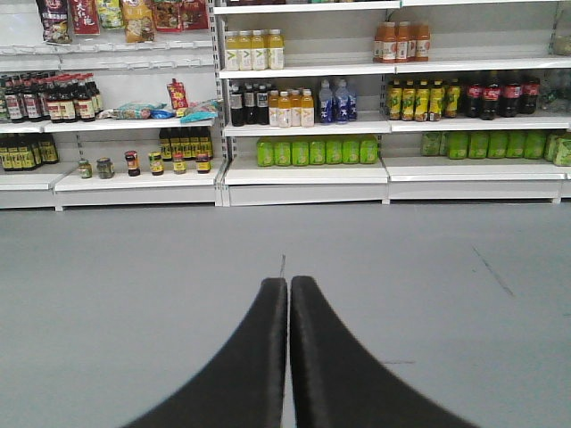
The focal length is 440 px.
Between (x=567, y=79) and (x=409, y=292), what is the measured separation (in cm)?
159.7

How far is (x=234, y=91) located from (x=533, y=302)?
167.5cm

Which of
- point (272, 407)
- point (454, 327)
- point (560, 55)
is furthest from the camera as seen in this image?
point (560, 55)

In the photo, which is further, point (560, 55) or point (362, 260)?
point (560, 55)

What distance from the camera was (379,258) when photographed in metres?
1.90

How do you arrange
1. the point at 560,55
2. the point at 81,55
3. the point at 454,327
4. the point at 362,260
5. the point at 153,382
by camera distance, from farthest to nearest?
1. the point at 81,55
2. the point at 560,55
3. the point at 362,260
4. the point at 454,327
5. the point at 153,382

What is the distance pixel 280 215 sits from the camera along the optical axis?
91.23 inches

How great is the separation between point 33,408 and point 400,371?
1062 millimetres

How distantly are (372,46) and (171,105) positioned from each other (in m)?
1.19

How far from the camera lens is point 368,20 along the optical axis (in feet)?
7.82

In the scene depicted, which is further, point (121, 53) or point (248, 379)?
point (121, 53)

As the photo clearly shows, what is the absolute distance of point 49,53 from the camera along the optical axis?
2.52 m

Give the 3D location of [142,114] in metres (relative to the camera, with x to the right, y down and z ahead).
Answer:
(-0.754, -0.459, 2.376)

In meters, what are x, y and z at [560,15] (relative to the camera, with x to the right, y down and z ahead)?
(1.461, -0.975, 2.333)

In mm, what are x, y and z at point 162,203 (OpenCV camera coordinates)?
(-683, 21, 2511)

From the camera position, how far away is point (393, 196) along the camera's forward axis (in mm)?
2381

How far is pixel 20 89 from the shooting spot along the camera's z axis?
2412 mm

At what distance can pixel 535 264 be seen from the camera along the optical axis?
1.81 m

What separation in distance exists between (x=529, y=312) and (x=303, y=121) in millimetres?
1343

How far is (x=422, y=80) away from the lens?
7.579ft

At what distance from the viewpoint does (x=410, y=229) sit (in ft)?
6.95

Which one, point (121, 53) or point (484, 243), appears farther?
point (121, 53)

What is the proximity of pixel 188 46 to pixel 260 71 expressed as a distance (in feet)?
1.78
